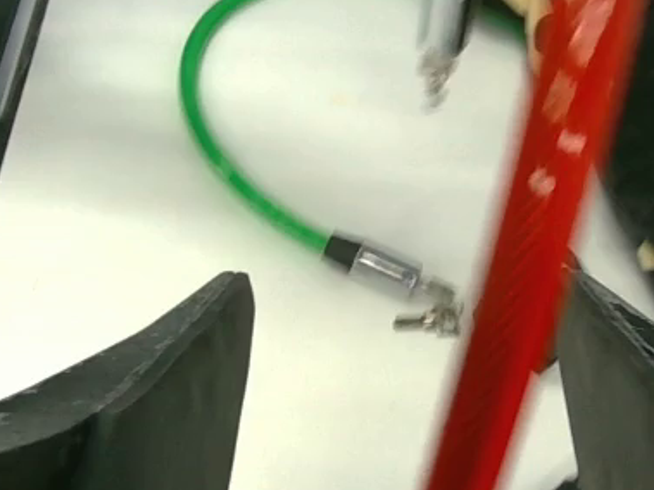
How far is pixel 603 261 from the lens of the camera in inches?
19.53

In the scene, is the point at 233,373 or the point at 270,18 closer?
the point at 233,373

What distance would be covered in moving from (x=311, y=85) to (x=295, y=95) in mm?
16

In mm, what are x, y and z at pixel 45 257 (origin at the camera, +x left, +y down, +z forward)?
(154, 6, 434)

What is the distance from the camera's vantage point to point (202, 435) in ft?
0.381

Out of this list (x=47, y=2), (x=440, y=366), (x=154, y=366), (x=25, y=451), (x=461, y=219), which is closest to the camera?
(x=25, y=451)

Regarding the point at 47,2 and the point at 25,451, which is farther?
the point at 47,2

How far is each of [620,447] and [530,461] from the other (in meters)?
0.334

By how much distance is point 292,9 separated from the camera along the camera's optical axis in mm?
577

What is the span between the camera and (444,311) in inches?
17.76

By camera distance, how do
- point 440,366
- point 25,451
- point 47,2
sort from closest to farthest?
point 25,451, point 440,366, point 47,2

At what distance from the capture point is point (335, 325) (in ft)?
1.442

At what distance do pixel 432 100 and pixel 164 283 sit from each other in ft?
0.790

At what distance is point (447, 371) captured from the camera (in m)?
0.435

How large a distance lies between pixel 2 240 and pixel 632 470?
404 millimetres

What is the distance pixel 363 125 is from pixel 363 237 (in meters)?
0.094

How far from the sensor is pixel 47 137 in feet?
1.566

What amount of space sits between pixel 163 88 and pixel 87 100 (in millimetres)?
49

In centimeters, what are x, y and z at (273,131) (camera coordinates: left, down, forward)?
(3.5, -7.7, 50.9)

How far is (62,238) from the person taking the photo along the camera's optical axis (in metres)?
0.442

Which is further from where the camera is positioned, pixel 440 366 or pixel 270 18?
pixel 270 18

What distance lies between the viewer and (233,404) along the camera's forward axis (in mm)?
137

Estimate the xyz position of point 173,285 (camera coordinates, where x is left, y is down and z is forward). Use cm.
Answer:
(8.5, 2.2, 43.6)
